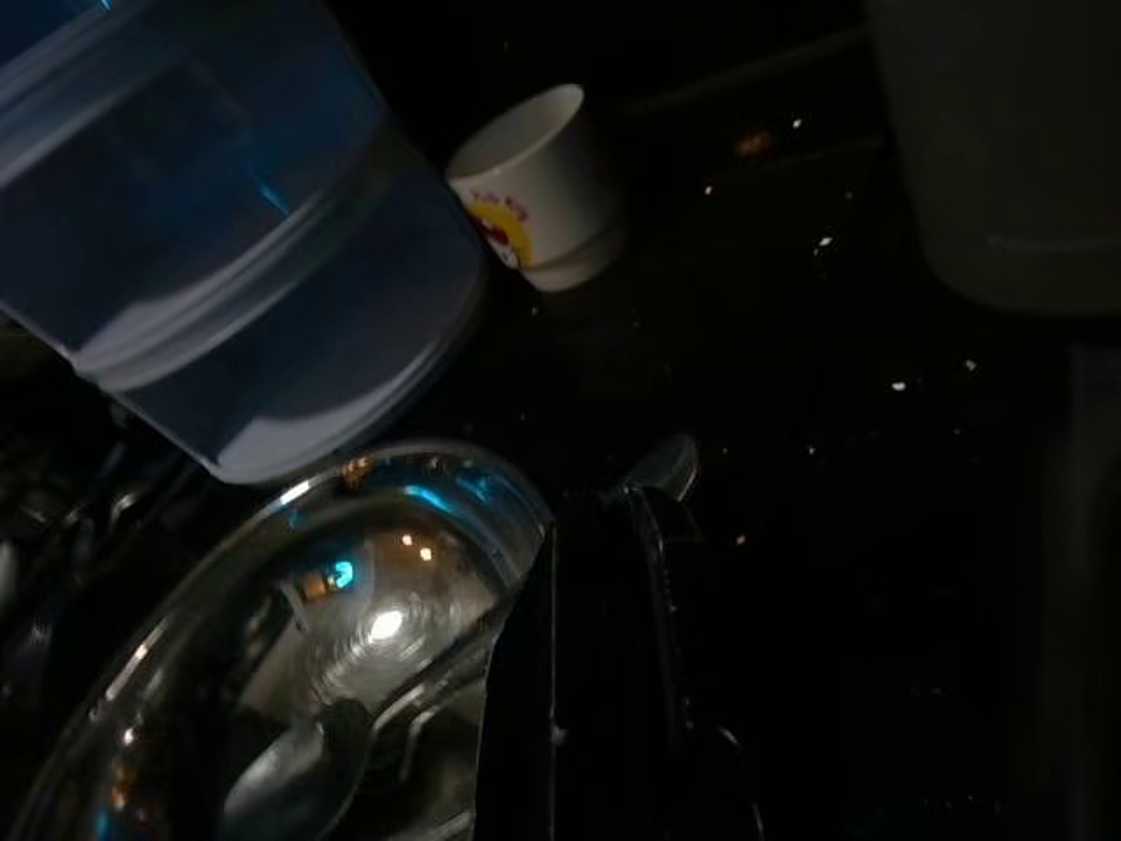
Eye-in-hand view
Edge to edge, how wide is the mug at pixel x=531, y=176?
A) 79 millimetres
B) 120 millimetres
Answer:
A) 79 millimetres
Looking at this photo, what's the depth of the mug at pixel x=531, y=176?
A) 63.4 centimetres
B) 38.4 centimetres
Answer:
B) 38.4 centimetres
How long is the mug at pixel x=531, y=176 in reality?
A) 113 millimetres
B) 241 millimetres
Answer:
A) 113 millimetres
